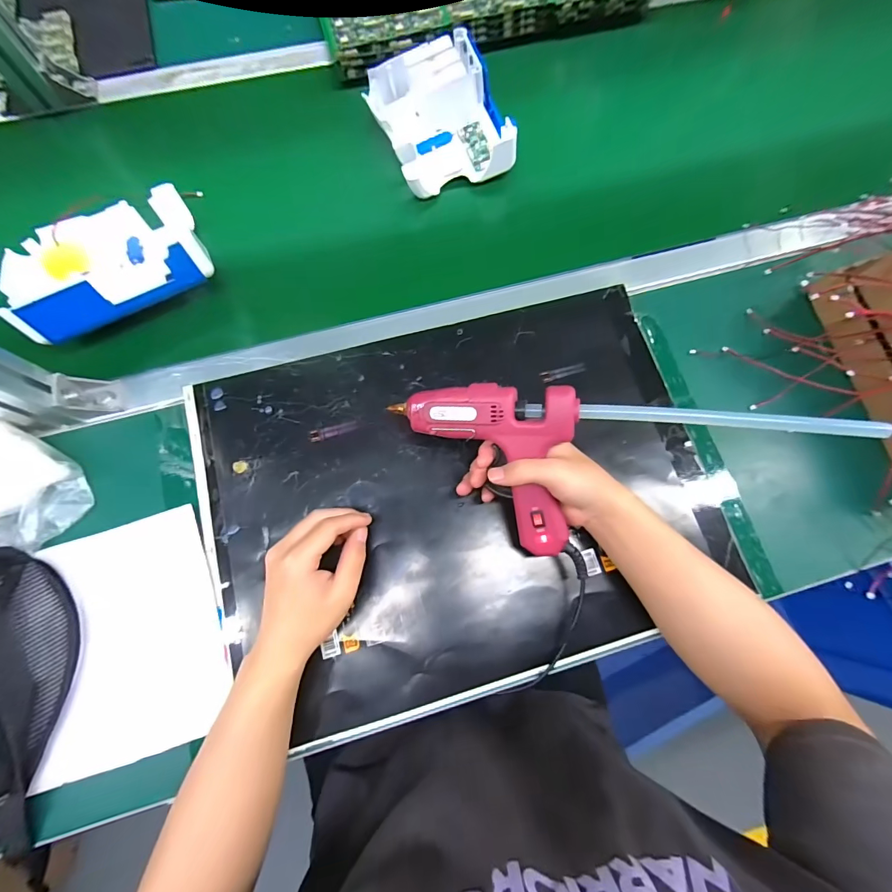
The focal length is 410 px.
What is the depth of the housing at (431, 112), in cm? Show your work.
Edges: (412, 48), (480, 183)
True size ~ 18.2 cm
Apparent size = sqrt((480 - 412)**2 + (183 - 48)**2) = 151 px
Distance = focal length * true size / apparent size = 410 * 18.2 / 151 = 49.4 cm
